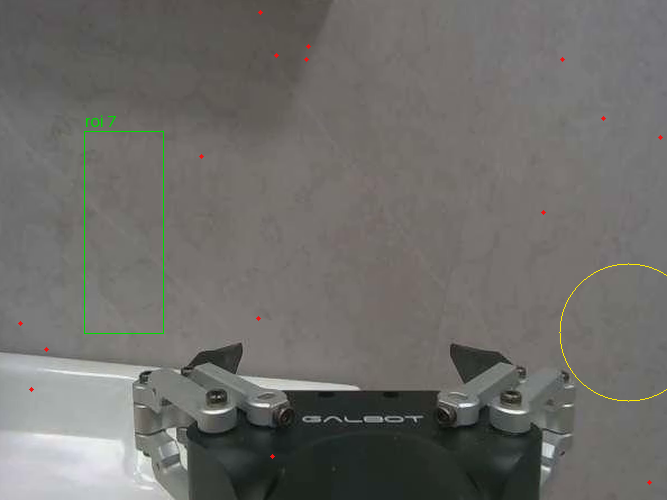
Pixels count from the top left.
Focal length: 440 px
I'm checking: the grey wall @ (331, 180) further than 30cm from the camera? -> yes
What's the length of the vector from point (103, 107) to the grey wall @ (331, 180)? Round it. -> approximately 21cm
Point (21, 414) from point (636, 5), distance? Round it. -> approximately 70cm
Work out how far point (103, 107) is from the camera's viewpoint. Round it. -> approximately 37cm
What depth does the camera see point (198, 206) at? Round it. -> approximately 40cm
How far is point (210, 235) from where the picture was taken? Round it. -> approximately 41cm
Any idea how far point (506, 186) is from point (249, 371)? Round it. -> approximately 33cm
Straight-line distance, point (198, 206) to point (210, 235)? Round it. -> approximately 3cm
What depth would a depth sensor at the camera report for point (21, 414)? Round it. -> approximately 39cm
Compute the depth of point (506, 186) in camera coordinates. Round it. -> approximately 44cm
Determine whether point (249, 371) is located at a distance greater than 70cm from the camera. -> no
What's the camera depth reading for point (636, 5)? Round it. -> approximately 41cm
